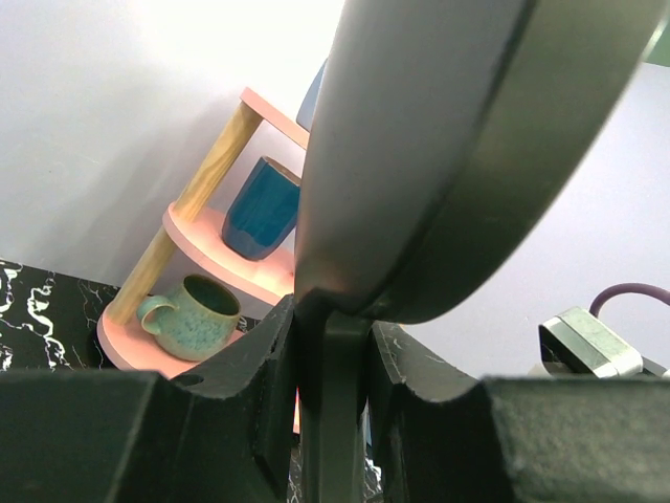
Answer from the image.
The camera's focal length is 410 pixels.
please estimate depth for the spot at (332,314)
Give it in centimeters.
Approximately 10.0 cm
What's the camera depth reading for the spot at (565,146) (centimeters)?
Approximately 5.5 cm
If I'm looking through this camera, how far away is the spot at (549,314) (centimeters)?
Approximately 86.5 cm
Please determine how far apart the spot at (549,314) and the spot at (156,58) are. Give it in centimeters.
Approximately 85.1 cm
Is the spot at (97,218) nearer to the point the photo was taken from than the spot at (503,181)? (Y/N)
N
